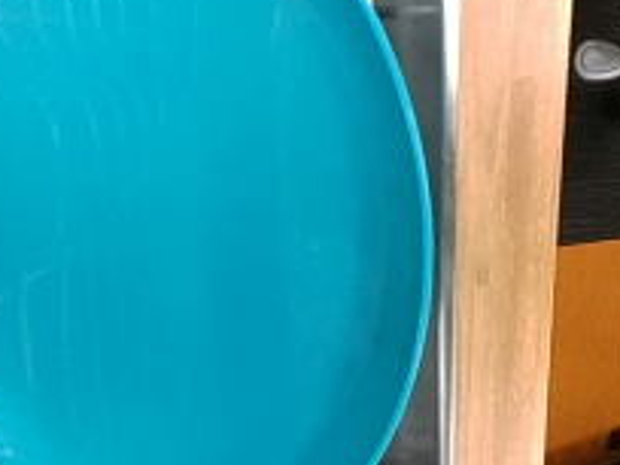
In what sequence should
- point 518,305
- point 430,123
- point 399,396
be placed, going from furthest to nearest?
point 518,305 → point 430,123 → point 399,396

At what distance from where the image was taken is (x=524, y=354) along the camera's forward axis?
18.09 inches

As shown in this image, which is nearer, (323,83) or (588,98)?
(323,83)

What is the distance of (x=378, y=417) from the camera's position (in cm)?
19.5

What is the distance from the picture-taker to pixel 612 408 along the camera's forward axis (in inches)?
61.51

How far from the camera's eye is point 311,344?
21.1 cm

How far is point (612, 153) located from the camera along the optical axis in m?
1.46

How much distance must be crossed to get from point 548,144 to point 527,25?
0.191 feet

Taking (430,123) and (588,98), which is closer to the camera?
(430,123)

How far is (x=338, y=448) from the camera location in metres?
0.20

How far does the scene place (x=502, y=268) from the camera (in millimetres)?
442

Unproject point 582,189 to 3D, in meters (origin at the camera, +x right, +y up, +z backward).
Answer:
(0.426, 0.067, -1.437)

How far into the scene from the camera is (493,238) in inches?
17.13

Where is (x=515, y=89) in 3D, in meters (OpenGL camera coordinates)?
(0.095, 0.066, -0.425)

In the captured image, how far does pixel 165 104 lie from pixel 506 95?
239 millimetres

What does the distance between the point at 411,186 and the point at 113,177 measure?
0.09m

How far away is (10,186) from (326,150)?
9.8 cm

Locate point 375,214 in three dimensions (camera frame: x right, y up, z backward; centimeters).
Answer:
(1.4, 0.4, -19.3)

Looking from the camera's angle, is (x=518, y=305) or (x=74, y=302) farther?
(x=518, y=305)

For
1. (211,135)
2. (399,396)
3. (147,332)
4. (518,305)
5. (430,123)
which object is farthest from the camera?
(518,305)

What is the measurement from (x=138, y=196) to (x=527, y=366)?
28.5 centimetres

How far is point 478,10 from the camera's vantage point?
40.6 centimetres
